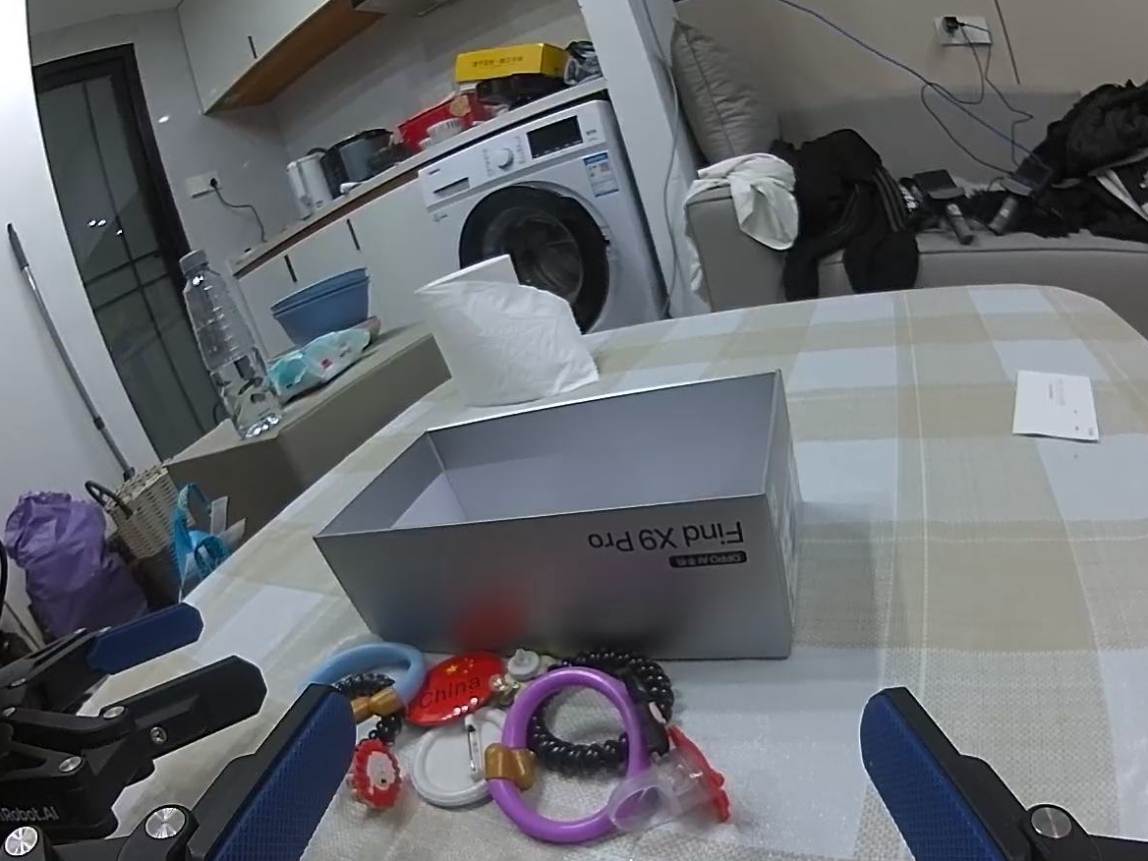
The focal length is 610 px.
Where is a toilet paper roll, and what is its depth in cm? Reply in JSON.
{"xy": [508, 339], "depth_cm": 49.3}
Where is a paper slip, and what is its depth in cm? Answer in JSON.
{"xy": [1049, 402], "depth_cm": 26.8}
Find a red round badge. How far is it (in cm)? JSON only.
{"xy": [454, 690], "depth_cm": 20.8}
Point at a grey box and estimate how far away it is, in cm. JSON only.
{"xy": [634, 517], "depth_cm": 17.0}
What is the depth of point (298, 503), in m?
0.461
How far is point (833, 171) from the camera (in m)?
1.154
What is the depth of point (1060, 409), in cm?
25.8
